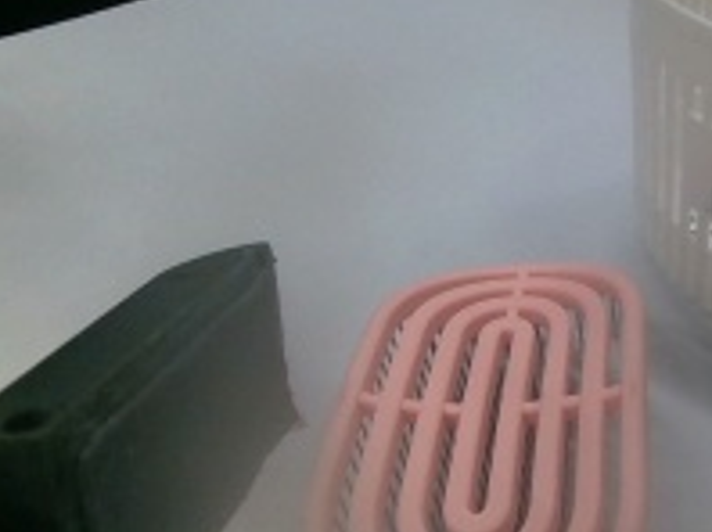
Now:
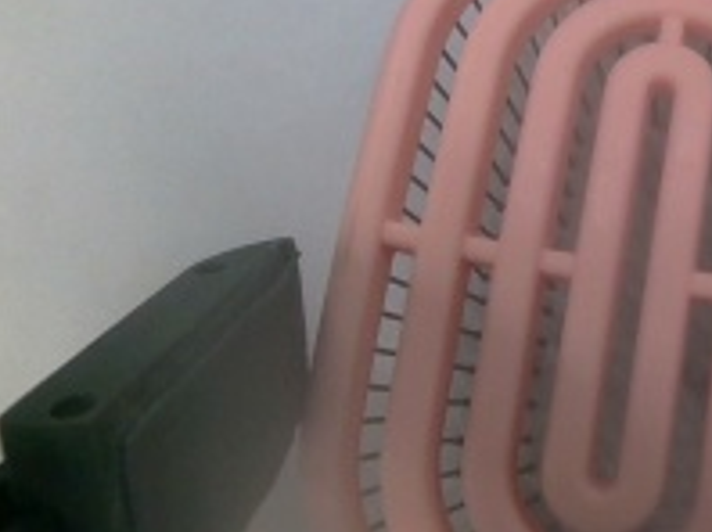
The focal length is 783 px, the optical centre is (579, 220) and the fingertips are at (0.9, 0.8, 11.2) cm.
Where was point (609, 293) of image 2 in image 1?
[479, 420]
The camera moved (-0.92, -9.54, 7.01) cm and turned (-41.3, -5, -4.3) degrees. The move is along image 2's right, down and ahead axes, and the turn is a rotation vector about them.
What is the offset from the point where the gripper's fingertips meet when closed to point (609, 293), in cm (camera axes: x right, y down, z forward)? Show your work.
Same point in image 1: (479, 420)
Lens distortion: small
Corrected for the turn = (479, 420) rotated by (41.3, 5, 4.3) degrees = (553, -184)
Shift in y = -184 - 293 = -477 px
Pixels from centre = -184 - 220 = -404 px
Depth = (focal length * move down - pixels from centre * move ahead) / shift = (783 * (-9.54) - (-404) * 7.01) / (-477) = (-7469.82 - (-2832.04)) / (-477) = -4637.78 / (-477) = 9.7 cm
Right of the camera = (x - centre x) * depth / focal length = (609 - 579) * 9.7 / 783 = 0.4 cm
Down from the camera = (y - centre y) * depth / focal length = (293 - 220) * 9.7 / 783 = 0.9 cm
Offset = (right, down, depth) - fingertips = (0.4, 0.9, 9.7) - (0.9, 0.8, 11.2) = (-0.5, 0.1, -1.5) cm
Between the fingers? yes
